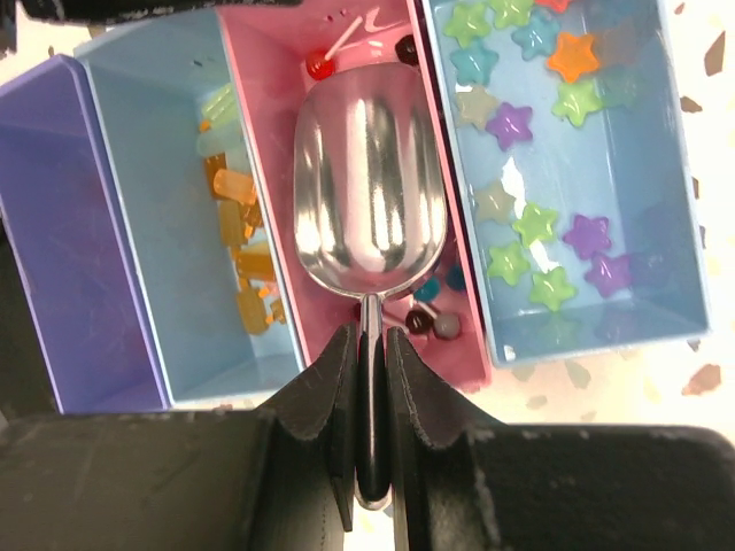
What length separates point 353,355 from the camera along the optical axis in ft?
0.384

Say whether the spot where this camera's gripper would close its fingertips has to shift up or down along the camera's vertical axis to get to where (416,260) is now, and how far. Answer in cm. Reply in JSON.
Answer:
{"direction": "up", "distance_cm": 2.6}

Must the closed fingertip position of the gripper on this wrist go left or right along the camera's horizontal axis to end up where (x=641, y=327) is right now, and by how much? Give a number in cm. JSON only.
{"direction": "right", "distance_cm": 10.1}

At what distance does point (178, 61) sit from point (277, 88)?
0.062 meters

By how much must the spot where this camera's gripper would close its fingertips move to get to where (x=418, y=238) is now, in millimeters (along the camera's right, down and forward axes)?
(16, -34, 10)

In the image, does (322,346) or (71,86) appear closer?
(322,346)

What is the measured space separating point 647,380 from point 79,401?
0.295 m

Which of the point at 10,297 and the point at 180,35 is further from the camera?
the point at 10,297

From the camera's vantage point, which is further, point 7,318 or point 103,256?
point 7,318

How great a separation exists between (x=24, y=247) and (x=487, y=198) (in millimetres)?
240

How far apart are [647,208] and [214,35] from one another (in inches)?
8.24

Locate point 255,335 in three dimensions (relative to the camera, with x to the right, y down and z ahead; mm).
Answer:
(-74, 32, 275)

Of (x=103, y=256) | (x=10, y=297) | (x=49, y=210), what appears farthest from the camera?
(x=10, y=297)

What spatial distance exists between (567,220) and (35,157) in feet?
0.931

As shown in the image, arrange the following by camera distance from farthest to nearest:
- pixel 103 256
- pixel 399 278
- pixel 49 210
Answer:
1. pixel 103 256
2. pixel 49 210
3. pixel 399 278

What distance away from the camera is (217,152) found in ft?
0.861

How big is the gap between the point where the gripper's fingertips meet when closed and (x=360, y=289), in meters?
0.018

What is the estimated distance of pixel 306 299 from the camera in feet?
0.629

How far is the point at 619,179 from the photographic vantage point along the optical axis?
0.208 metres

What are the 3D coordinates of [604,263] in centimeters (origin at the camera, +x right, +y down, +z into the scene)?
(10.9, -0.9, 21.5)

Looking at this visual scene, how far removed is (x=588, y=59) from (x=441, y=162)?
4.30 inches

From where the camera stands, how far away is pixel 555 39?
210 mm

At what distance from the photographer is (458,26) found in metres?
0.222

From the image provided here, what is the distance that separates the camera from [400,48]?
222 mm

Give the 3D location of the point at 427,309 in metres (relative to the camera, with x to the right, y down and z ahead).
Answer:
(0.027, 0.014, 0.236)

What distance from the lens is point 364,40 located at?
0.754 feet

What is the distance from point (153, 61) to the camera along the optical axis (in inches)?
8.62
